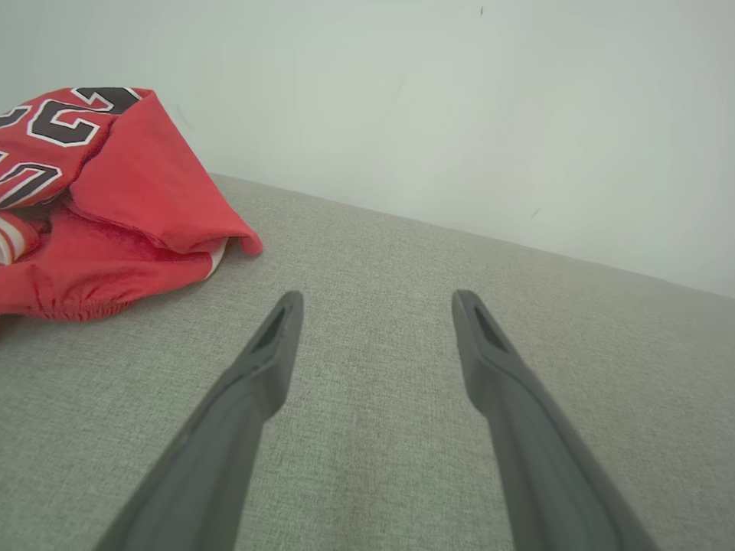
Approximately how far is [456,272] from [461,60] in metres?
0.35

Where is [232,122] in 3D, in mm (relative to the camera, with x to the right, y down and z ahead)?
(-211, -239, 586)

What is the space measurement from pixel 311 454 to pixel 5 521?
131mm

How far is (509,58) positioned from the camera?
51.5 cm

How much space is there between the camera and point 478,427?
8.50 inches

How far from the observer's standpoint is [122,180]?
0.776 ft

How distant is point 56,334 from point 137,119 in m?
0.15

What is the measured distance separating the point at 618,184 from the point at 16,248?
72.5 centimetres

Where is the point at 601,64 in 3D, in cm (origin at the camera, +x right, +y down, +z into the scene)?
(32.7, -29.5, 50.8)

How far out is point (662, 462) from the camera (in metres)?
0.22

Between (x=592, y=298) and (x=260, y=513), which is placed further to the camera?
(x=592, y=298)

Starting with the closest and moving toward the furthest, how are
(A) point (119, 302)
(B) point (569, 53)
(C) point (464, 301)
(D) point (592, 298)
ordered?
(C) point (464, 301), (A) point (119, 302), (D) point (592, 298), (B) point (569, 53)

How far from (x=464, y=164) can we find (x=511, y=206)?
0.11 metres

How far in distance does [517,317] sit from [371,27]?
0.45 metres

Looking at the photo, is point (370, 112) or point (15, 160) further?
point (370, 112)

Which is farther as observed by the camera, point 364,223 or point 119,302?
point 364,223

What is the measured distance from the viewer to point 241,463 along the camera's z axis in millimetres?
67

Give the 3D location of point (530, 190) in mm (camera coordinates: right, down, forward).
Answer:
(268, -138, 603)

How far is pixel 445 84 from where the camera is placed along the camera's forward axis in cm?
54.0

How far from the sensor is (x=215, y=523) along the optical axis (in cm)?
5.7

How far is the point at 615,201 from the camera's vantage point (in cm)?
59.7

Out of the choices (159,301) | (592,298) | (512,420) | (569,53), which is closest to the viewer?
(512,420)

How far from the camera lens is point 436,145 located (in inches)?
22.90
